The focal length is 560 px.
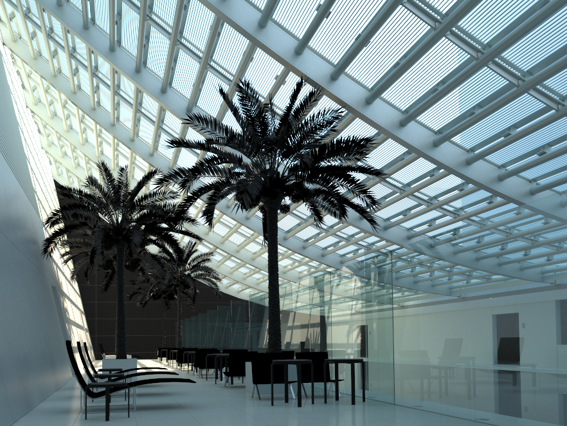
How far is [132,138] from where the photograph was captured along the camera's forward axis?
78.3 ft

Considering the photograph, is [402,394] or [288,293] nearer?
[402,394]

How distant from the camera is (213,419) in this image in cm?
746

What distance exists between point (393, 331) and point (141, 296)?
34.1 meters

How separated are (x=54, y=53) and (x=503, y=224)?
20203 mm

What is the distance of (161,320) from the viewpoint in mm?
40888

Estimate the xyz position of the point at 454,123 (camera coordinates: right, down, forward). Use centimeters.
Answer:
(389, -199, 1351)

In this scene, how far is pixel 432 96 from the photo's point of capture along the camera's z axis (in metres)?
12.4

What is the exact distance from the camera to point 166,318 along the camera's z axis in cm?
4102

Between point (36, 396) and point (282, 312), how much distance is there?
22.4 ft

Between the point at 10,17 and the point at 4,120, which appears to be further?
the point at 10,17

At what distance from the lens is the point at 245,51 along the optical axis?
47.2 feet

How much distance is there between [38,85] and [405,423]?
2496cm

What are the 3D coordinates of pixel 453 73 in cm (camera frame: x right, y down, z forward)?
(341, -274, 1209)

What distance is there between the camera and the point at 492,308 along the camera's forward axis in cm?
704

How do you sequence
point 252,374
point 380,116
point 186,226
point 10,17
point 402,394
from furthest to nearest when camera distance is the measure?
point 186,226, point 10,17, point 380,116, point 252,374, point 402,394

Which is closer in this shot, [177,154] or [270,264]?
[270,264]

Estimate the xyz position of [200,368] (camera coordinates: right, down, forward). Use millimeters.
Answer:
(-2647, 4913, 17343)

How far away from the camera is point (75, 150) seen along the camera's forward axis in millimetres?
33156

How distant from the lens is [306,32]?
12.6 metres

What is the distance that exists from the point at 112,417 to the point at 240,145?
240 inches

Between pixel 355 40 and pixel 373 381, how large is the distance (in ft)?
23.7

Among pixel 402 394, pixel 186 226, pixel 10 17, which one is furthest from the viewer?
pixel 186 226
